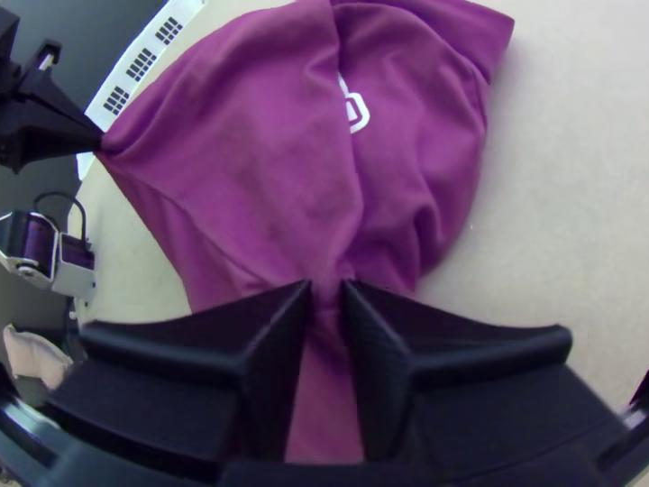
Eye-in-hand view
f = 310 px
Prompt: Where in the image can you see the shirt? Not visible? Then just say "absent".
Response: (x=248, y=152)

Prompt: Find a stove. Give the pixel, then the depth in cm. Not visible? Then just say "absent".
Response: absent

